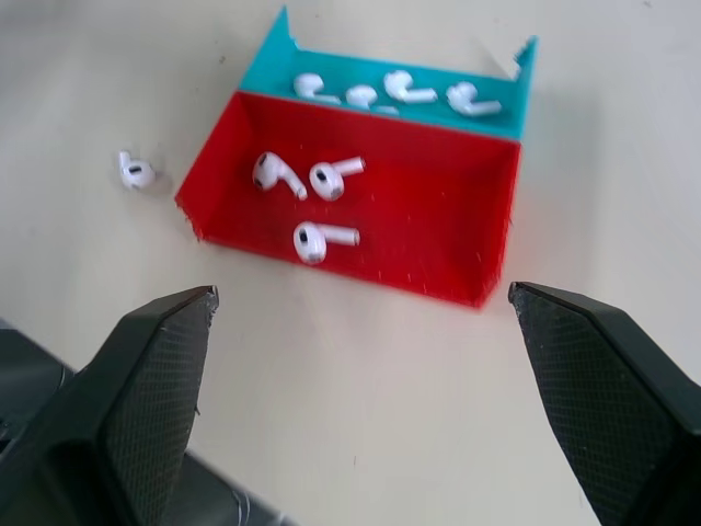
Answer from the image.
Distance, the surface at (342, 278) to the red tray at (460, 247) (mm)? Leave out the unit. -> 60
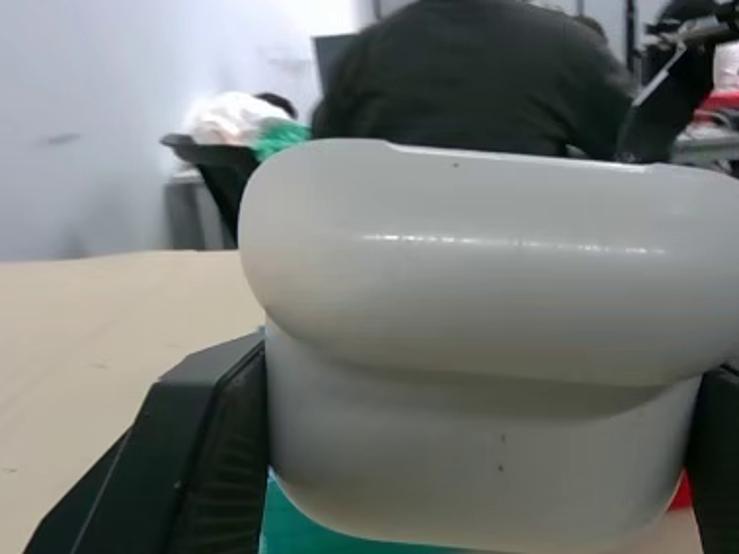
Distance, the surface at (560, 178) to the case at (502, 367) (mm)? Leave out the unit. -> 21
